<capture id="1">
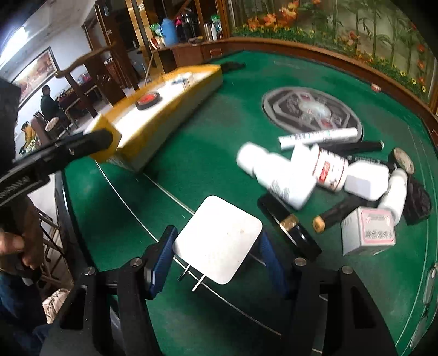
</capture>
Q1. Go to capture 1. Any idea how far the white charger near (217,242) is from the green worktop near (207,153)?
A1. 13.2 centimetres

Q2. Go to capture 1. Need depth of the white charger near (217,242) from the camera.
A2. 10.1 centimetres

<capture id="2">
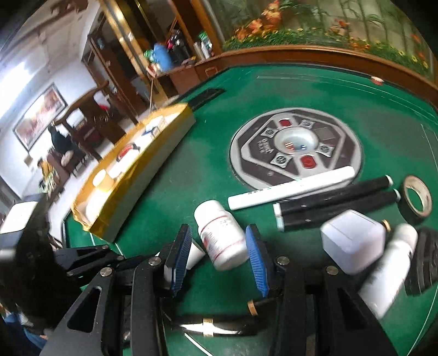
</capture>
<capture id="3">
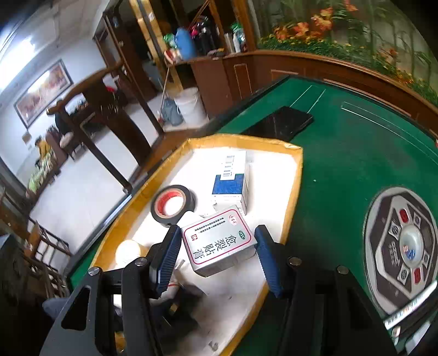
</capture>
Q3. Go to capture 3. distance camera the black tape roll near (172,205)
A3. 21.9 centimetres

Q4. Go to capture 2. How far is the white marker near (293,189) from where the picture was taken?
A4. 15.3 centimetres

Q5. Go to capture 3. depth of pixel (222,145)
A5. 23.7 centimetres

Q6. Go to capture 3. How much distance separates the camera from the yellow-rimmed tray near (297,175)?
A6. 16.2 centimetres

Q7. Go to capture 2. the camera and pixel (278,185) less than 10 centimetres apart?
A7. no

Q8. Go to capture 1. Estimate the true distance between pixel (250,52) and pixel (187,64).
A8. 115.9 centimetres

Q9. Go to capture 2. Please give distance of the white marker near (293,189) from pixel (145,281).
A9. 14.5 centimetres

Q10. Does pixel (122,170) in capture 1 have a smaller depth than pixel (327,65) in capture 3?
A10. yes

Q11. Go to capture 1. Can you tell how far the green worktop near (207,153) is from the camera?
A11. 20.9 centimetres

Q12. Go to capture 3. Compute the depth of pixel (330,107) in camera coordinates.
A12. 29.6 centimetres

